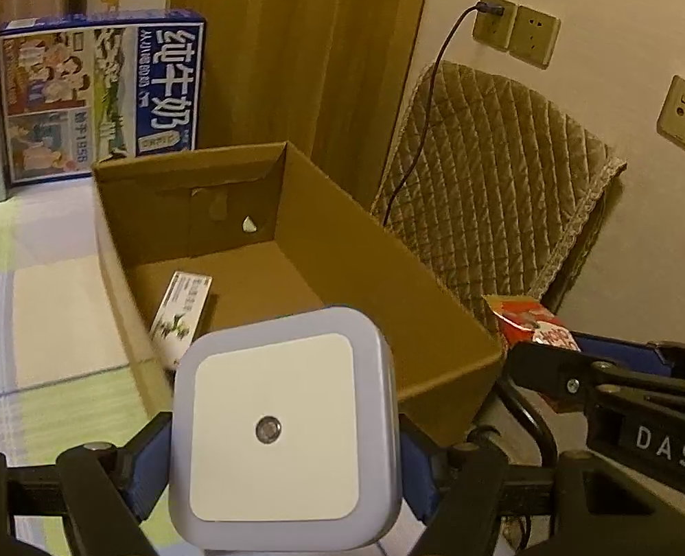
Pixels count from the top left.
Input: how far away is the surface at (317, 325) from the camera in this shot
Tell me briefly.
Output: Approximately 13.5 cm.
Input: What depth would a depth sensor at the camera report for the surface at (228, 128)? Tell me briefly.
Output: 84.4 cm or so.
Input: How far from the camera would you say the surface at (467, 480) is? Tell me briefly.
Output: Its depth is about 8.8 cm.
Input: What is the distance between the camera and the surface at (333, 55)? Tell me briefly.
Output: 87.8 cm from the camera.
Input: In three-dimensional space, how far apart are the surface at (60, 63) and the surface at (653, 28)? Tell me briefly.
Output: Estimated: 81.0 cm.
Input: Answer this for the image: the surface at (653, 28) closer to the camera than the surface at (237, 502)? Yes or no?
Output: no
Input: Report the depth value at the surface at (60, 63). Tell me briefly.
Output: Maybe 54.2 cm.
